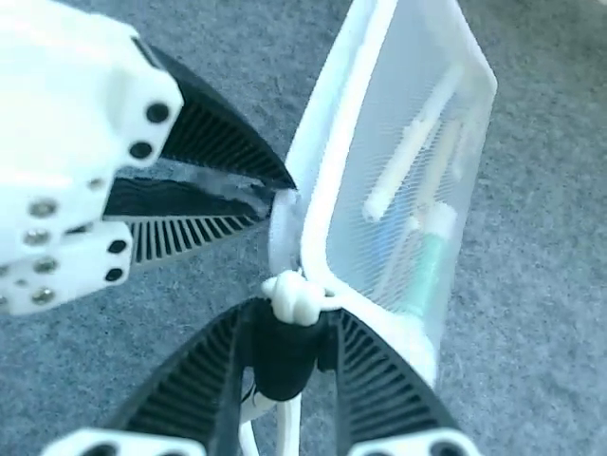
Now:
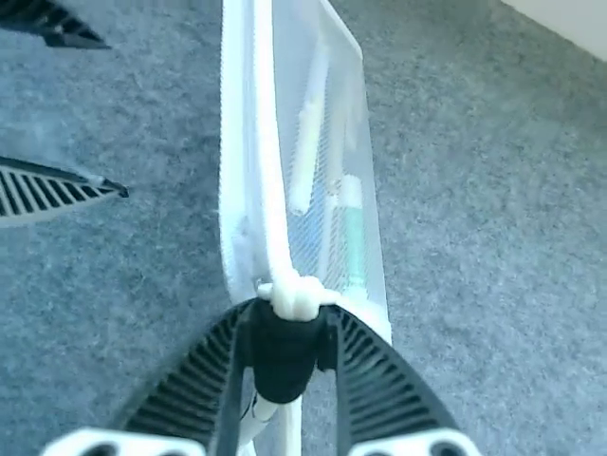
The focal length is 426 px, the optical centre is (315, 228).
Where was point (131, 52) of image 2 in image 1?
[276, 56]
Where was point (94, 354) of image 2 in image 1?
hidden
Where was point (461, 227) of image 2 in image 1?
[582, 280]
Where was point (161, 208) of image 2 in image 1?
hidden
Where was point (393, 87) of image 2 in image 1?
[526, 121]
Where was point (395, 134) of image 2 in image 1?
[524, 170]
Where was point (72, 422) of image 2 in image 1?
hidden
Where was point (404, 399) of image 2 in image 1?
on the gripper
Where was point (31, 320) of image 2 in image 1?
[158, 293]
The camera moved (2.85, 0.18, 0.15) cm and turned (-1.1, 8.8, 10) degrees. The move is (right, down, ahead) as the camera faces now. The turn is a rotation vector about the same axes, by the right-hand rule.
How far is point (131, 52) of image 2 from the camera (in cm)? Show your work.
Match in image 1: (276, 56)
Lens distortion: small
Without the rotation = (276, 56) rotated by (1.1, -8.8, -10) degrees = (177, 56)
Disparity in x = 177 - 131 = 46 px
Pixels from centre = 177 - 315 = -138 px
Depth = (focal length * move right - pixels from centre * move ahead) / disparity = (426 * 2.85 - (-138) * 0.15) / 46 = (1214.1 - (-20.7)) / 46 = 1234.8 / 46 = 26.8 cm
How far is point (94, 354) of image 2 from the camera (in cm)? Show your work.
Match in image 1: hidden, so can't triangulate
Estimated depth ≈ 20.5 cm
